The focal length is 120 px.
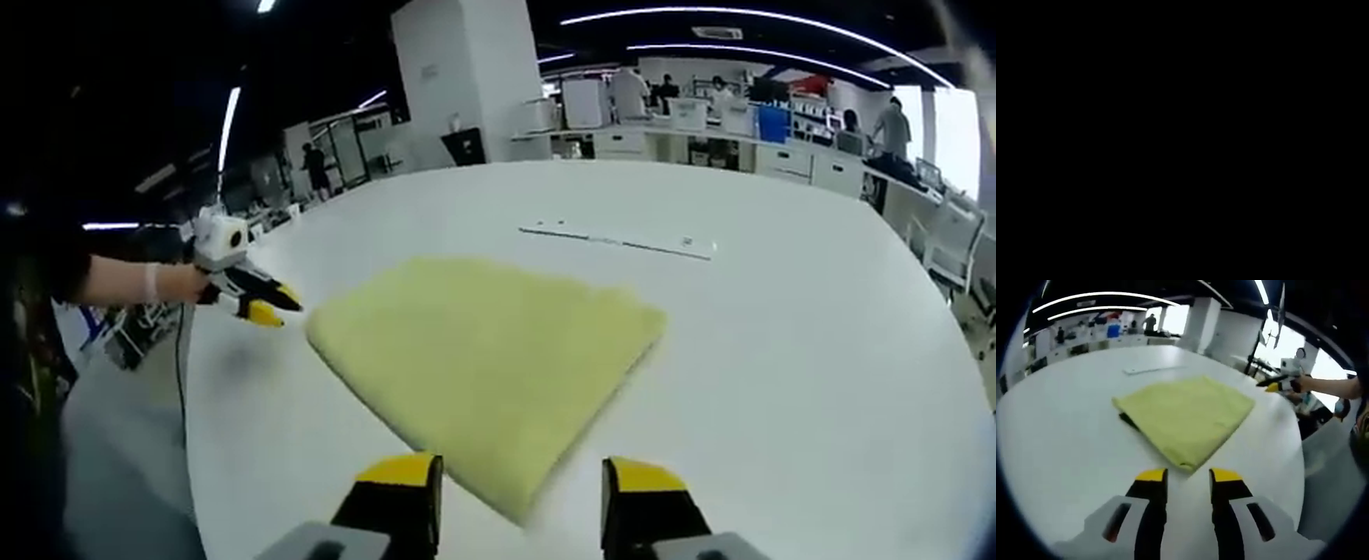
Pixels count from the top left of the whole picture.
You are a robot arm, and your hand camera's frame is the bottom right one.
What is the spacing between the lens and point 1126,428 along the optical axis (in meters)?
0.191

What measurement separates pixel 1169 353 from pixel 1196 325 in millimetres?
3925

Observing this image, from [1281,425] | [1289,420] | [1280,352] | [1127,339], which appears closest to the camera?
[1281,425]

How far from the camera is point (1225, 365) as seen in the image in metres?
0.832

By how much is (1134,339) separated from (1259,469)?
2.527 m

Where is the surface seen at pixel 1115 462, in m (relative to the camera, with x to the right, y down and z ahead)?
(-0.098, 0.061, 0.139)

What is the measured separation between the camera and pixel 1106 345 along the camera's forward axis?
1.618 m

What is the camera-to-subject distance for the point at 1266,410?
1.256ft

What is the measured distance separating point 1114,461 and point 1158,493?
106 millimetres

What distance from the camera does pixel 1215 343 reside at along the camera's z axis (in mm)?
4275

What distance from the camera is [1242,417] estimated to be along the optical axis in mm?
296

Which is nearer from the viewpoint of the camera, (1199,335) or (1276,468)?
(1276,468)

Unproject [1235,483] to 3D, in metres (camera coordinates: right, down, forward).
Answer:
(0.037, 0.051, 0.082)

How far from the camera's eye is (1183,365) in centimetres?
56.2

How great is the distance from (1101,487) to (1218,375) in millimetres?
601

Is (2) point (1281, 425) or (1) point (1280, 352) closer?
(2) point (1281, 425)

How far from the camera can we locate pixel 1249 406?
0.360 meters
